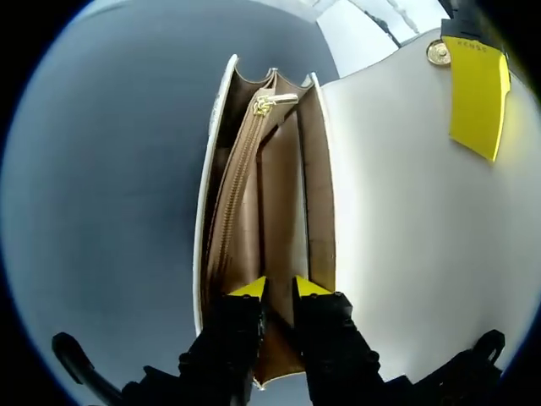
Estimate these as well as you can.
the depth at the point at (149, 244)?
13.7 centimeters

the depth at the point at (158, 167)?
14.5 centimeters

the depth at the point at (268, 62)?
21.6 centimeters

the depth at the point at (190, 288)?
15.4 centimeters

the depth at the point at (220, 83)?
17.8 centimeters

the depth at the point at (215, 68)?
17.5 centimeters

